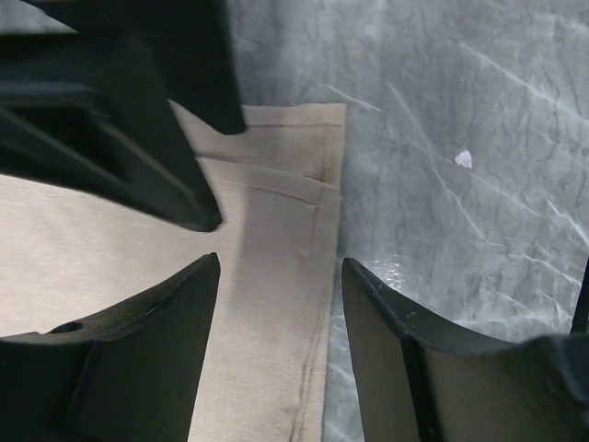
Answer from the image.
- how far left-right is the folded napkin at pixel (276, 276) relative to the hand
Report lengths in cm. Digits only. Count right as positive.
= -0.3
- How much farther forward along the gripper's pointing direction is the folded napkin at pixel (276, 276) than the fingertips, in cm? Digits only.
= 2.0
